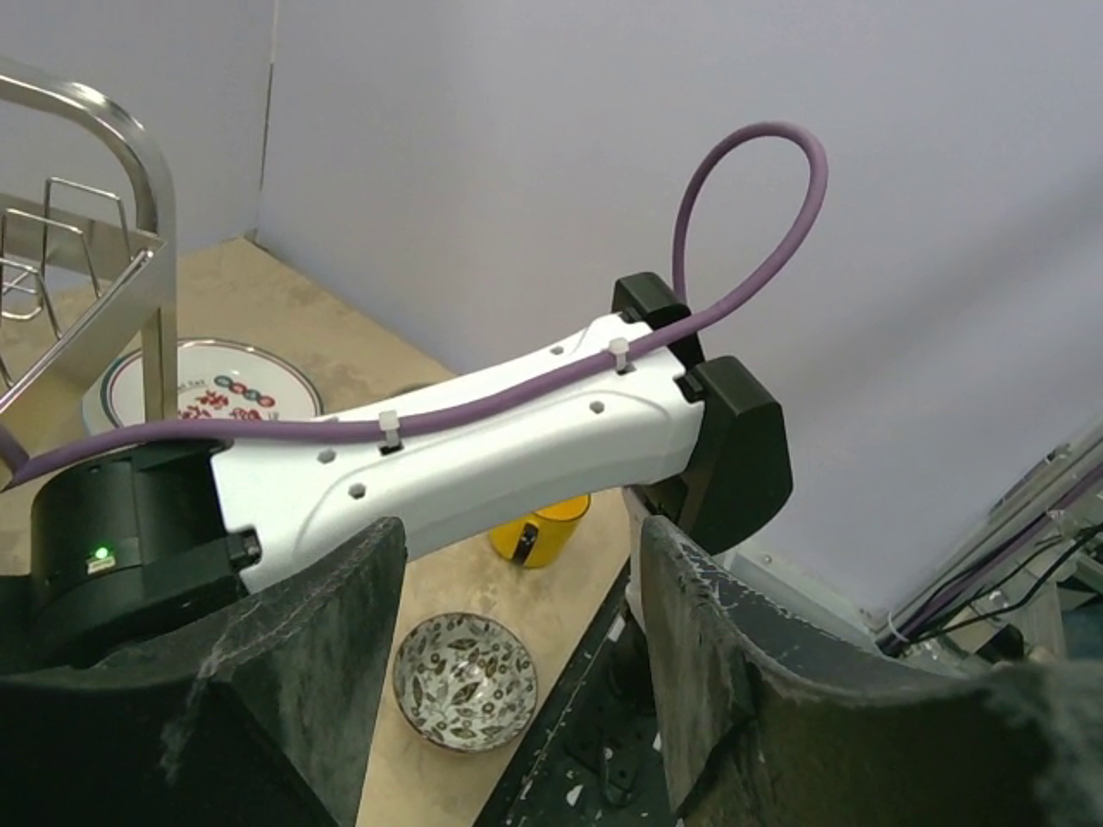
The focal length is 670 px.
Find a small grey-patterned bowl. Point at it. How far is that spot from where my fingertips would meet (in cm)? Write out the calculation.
Where the fingertips would meet: pixel (523, 532), depth ≈ 14.8 cm
Small grey-patterned bowl: pixel (466, 672), depth ≈ 57.9 cm
Ahead = object depth − fingertip depth = 57.9 − 14.8 = 43.1 cm
Right of the fingertips ≈ -7.3 cm
Down from the fingertips ≈ 19.4 cm
Straight-line distance = √(ahead² + right² + down²) = √(43.1² + (-7.3)² + 19.4²) = 47.8 cm
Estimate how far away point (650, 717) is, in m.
0.614
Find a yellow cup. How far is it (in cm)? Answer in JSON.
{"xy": [529, 541], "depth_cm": 63.4}
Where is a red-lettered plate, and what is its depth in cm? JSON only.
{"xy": [231, 379], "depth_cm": 71.3}
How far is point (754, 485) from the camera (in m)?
0.304
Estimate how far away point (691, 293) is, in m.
0.744
